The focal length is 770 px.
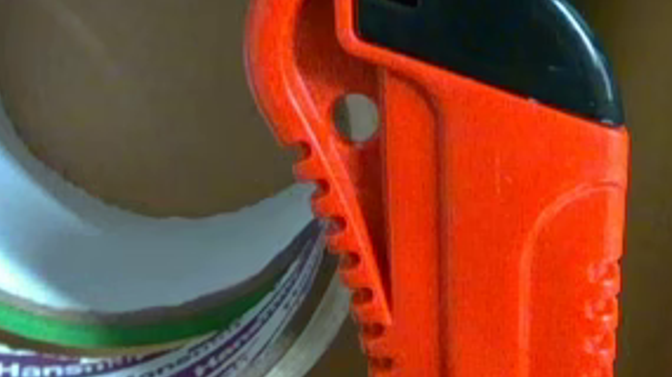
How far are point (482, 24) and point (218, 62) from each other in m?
0.115

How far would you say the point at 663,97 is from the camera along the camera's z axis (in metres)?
0.108

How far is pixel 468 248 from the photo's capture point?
2.89 inches

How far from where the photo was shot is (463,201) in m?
0.072

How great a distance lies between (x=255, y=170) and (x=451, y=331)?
0.109 meters

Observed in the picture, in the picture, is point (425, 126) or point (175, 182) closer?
point (425, 126)

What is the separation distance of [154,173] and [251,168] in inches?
0.82

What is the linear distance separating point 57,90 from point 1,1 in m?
0.020

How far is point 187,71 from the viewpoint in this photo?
175 millimetres

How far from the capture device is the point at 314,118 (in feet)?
0.242

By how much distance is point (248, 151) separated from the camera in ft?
0.589

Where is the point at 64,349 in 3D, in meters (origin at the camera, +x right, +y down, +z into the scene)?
(-0.042, 0.025, 0.133)

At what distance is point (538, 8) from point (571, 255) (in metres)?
0.024

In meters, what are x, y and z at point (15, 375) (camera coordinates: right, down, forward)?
(-0.047, 0.028, 0.127)

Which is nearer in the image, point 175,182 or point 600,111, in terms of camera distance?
point 600,111

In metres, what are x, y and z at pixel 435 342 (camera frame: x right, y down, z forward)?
(0.010, 0.016, 0.078)

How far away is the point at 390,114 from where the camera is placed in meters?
0.072

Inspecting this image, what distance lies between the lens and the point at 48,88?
0.580 ft

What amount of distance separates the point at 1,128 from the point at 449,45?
0.130 meters

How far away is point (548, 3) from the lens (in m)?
0.065
